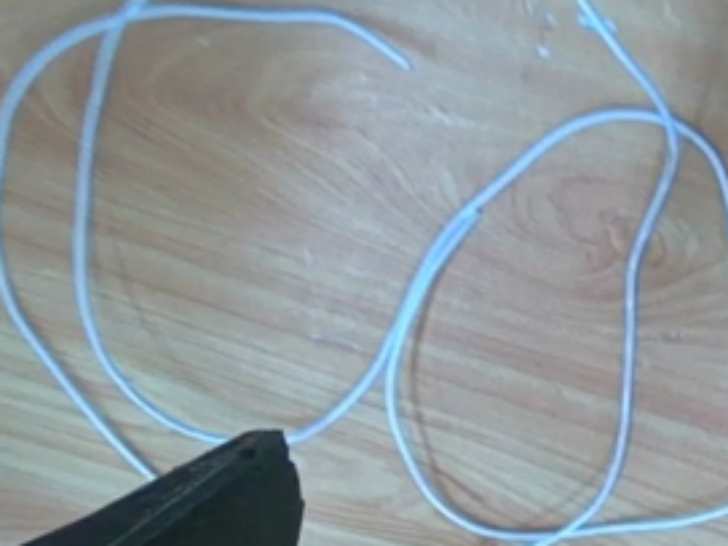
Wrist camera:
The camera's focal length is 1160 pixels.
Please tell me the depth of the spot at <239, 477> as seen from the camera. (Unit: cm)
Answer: ~13.5 cm.
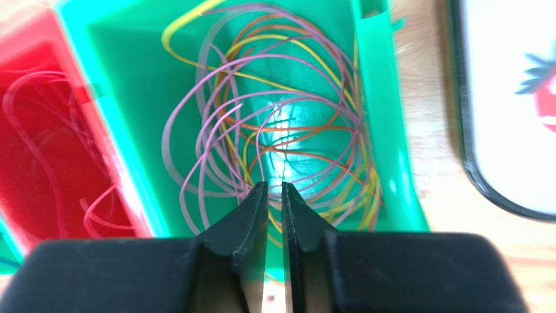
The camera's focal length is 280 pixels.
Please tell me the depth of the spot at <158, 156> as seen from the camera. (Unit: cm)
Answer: ~13.5 cm.
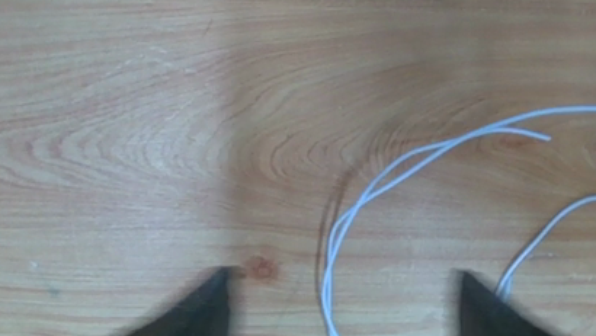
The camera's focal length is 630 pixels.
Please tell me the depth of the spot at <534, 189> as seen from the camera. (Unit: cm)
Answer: ~28.2 cm.
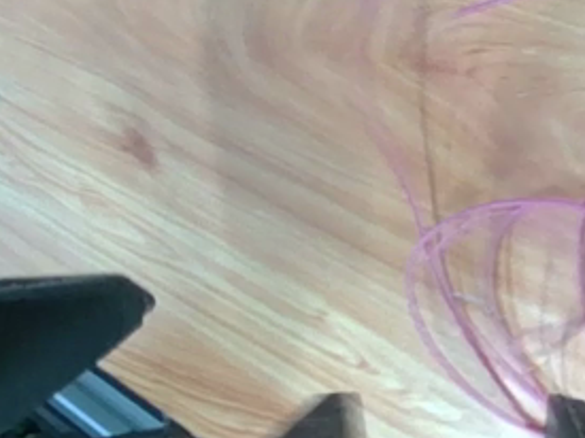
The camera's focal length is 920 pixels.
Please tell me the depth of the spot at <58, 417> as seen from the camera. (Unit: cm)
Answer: ~43.8 cm.
